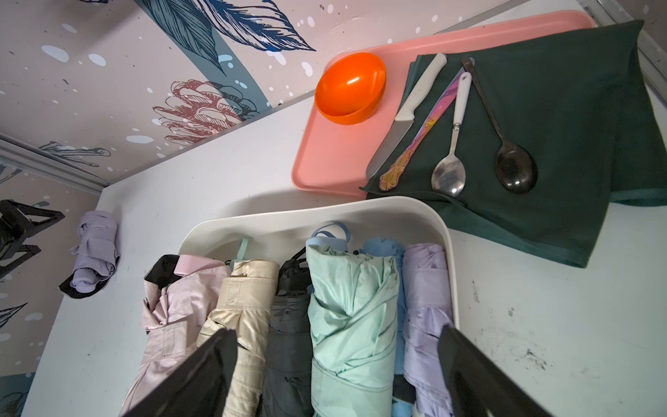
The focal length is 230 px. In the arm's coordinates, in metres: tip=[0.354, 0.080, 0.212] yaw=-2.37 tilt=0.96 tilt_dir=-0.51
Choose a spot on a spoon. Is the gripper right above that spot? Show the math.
Spoon: at (515, 164)
Spot straight below the gripper: (382, 333)
Offset right in the picture ≈ 0.146 m
Offset up in the picture ≈ 0.158 m
Picture right, in the arm's axes = (cos(yaw), sin(yaw)) = (cos(-2.37), sin(-2.37)) = (-0.717, -0.697)
Picture up, in the arm's axes = (-sin(yaw), cos(yaw)) = (0.697, -0.717)
Move = offset right · picture right + offset up · picture up = 0.146 · (-0.717, -0.697) + 0.158 · (0.697, -0.717) = (0.005, -0.215) m
Goal = tip + move = (0.354, 0.080) + (0.005, -0.215) = (0.359, -0.135) m
Distance to move = √(0.005² + (-0.215)²) = 0.215 m
Lined up (within 0.02 m)? 0.215 ≥ 0.02, so no
